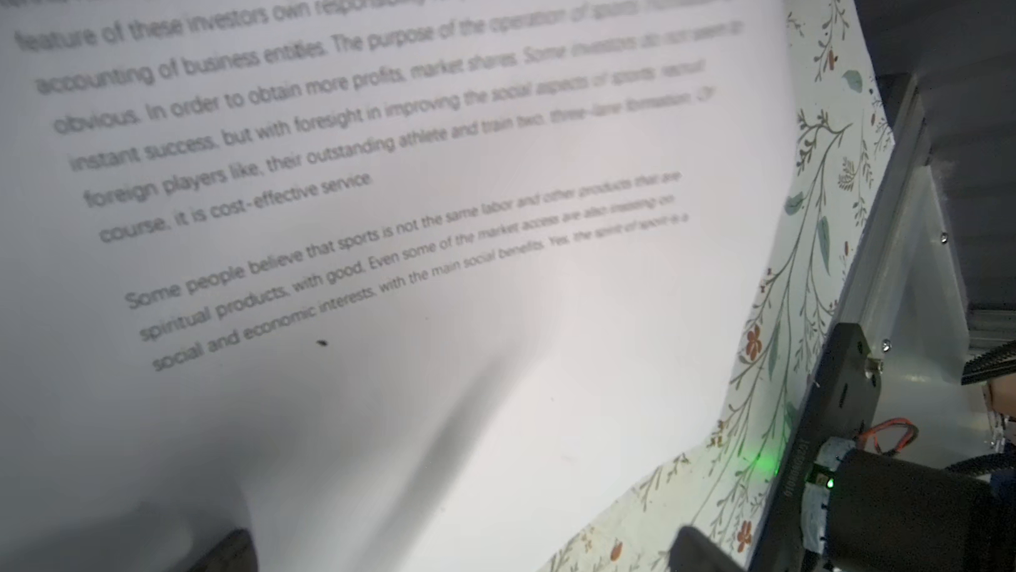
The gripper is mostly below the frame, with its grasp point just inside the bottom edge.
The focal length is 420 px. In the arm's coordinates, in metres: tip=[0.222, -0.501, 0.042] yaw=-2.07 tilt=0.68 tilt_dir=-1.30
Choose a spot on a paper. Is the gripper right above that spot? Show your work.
Paper: pixel (380, 391)
Spot straight below the gripper: (408, 506)
Gap right in the picture: about -0.010 m
Gap up in the picture: about 0.031 m
Picture right, in the arm's axes = (cos(yaw), sin(yaw)) = (cos(-2.07), sin(-2.07)) = (-0.479, -0.878)
Picture up, in the arm's axes = (-sin(yaw), cos(yaw)) = (0.878, -0.479)
Move = gap right * picture right + gap up * picture up = -0.010 * (-0.479, -0.878) + 0.031 * (0.878, -0.479) = (0.032, -0.006) m
Goal = tip + move = (0.222, -0.501) + (0.032, -0.006) = (0.254, -0.507) m
Length of the move = sqrt(0.032^2 + (-0.006)^2) = 0.033 m
Lined up (within 0.02 m)? 0.033 >= 0.02, so no
